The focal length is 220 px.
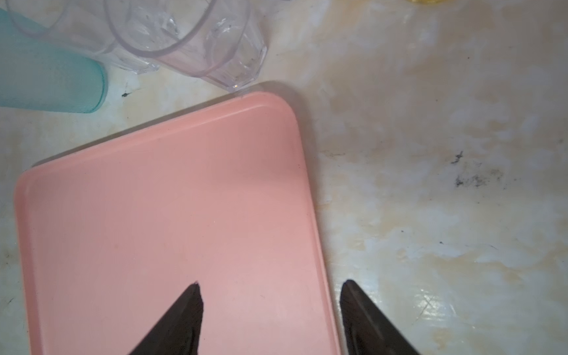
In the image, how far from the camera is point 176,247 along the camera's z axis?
0.218 m

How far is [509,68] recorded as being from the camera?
0.493 feet

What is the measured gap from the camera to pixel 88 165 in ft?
0.806

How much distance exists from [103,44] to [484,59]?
0.928ft

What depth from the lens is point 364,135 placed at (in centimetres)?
17.3

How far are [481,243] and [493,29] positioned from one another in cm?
13.3

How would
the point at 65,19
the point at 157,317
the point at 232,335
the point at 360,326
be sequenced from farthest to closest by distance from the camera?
1. the point at 157,317
2. the point at 232,335
3. the point at 65,19
4. the point at 360,326

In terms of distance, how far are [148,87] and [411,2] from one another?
0.249 meters

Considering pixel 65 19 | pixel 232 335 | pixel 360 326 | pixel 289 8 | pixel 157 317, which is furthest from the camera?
pixel 157 317

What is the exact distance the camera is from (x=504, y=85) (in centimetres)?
15.1

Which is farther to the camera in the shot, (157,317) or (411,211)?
(157,317)

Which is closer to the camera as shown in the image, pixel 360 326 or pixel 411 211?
pixel 360 326

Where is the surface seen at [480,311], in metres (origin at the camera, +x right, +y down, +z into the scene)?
(0.131, 0.084, 0.160)

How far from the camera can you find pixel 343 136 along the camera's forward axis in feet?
0.580

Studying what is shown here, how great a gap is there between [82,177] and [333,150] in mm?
288

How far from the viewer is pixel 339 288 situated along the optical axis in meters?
0.182

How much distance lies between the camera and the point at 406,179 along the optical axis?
167 millimetres

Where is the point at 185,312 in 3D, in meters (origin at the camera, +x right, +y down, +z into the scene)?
(-0.035, 0.044, 0.077)

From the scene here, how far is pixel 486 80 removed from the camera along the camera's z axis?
153 millimetres

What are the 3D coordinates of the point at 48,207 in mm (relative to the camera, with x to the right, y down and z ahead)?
(-303, 36, 268)

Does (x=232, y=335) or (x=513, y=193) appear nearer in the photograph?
(x=513, y=193)

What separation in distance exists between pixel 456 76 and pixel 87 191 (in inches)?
14.58

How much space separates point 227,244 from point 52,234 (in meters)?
0.251
